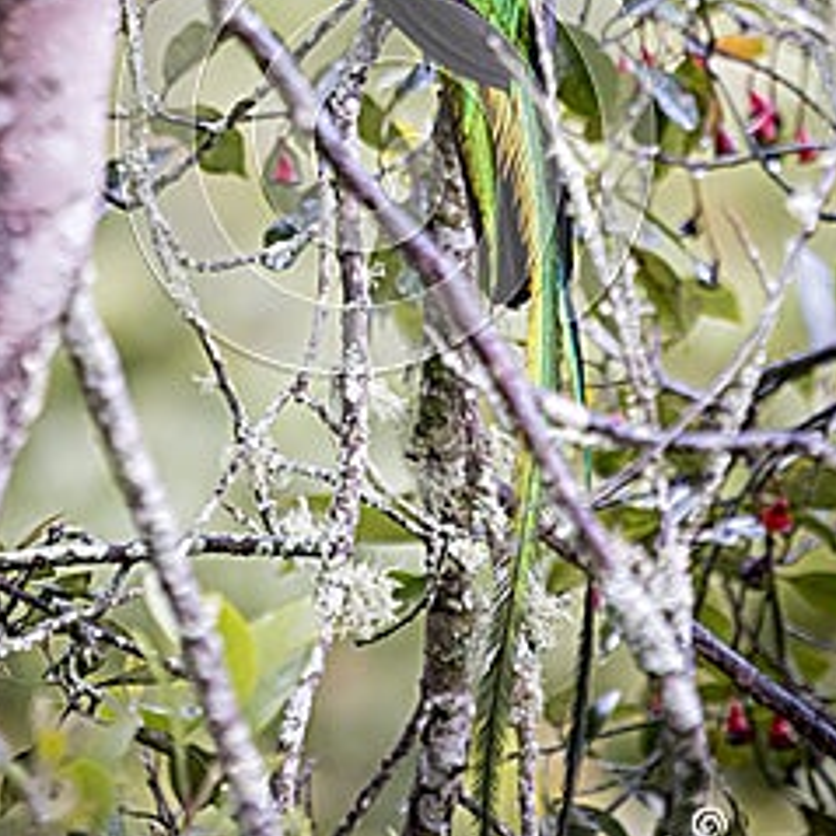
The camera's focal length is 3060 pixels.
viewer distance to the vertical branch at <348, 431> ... 162.6 centimetres
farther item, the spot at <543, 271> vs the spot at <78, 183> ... The spot at <543, 271>
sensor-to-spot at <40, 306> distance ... 114.6 centimetres
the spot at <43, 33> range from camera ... 114.1 centimetres
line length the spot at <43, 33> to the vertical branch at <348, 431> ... 53.5 centimetres
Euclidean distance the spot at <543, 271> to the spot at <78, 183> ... 54.3 centimetres
